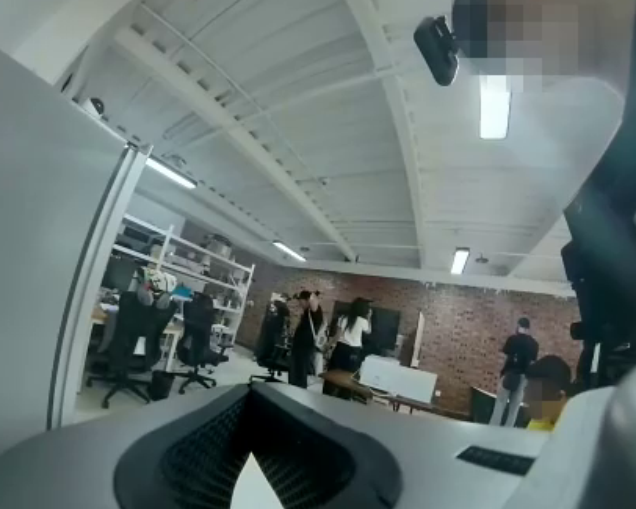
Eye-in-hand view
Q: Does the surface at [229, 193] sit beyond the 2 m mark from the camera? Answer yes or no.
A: Yes.
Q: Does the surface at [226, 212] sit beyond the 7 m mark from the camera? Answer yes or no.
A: No.
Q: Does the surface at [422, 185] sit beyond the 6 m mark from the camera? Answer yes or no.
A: No.
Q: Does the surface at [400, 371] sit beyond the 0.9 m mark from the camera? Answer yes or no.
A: Yes.
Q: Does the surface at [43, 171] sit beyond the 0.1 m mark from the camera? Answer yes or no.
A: Yes.
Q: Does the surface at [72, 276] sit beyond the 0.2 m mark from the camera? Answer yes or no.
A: Yes.
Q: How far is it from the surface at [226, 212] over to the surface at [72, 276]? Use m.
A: 3.98 m.
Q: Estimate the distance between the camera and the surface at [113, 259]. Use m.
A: 1.92 m.
